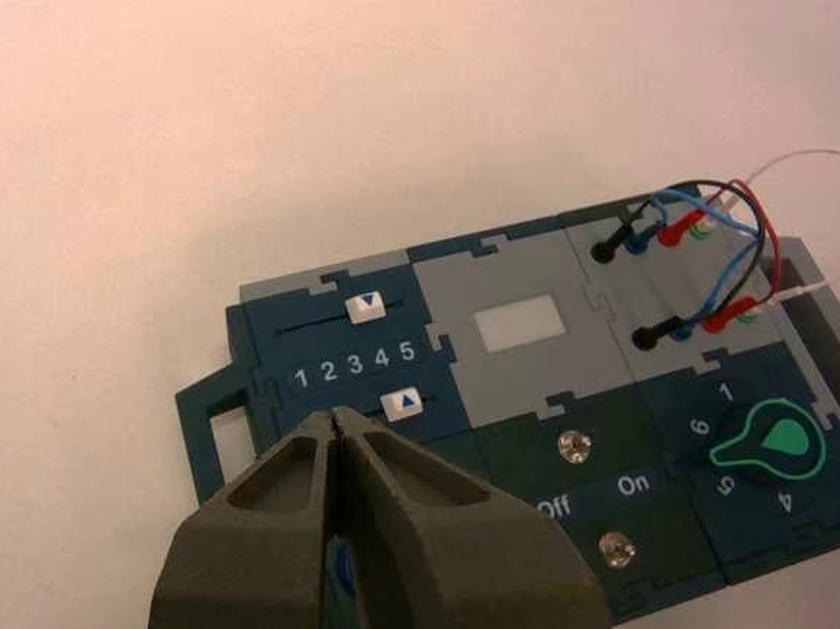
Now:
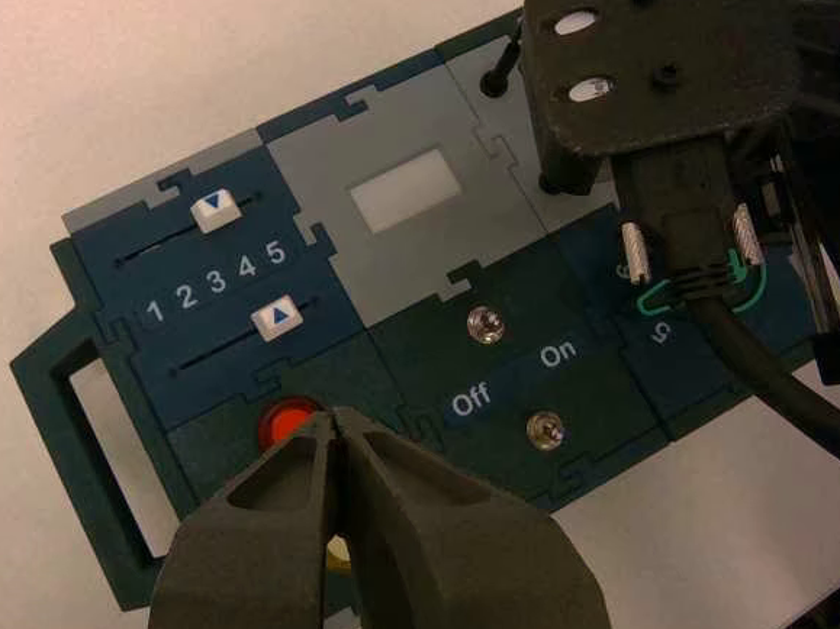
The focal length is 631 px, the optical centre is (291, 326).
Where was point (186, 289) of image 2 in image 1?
[329, 365]
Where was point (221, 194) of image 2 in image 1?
[374, 295]
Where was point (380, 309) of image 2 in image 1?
[486, 415]
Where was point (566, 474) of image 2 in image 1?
[630, 593]
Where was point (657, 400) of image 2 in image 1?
[718, 545]
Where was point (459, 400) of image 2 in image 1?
[543, 506]
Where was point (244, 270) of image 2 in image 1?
[379, 360]
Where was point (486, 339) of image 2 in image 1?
[573, 459]
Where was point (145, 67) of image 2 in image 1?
[305, 183]
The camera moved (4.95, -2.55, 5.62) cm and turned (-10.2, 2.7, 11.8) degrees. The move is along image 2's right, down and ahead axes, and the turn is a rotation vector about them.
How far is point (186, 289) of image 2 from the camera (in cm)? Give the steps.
In image 1: (329, 365)
Lens distortion: small
Corrected for the turn = (329, 365) rotated by (10.2, -2.7, -11.8) degrees = (295, 247)
Shift in x = 295 - 186 = 109 px
Pixels from centre = 295 - 291 = 4 px
Depth = (focal length * move right - pixels from centre * move ahead) / shift = (631 * 4.95 - 4 * 5.62) / 109 = (3123.45 - 22.48) / 109 = 3100.97 / 109 = 28.4 cm
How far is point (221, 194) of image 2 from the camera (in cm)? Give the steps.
In image 1: (374, 295)
Lens distortion: small
Corrected for the turn = (374, 295) rotated by (10.2, -2.7, -11.8) degrees = (326, 168)
Shift in x = 326 - 221 = 105 px
Pixels from centre = 326 - 291 = 35 px
Depth = (focal length * move right - pixels from centre * move ahead) / shift = (631 * 4.95 - 35 * 5.62) / 105 = (3123.45 - 196.7) / 105 = 2926.75 / 105 = 27.9 cm
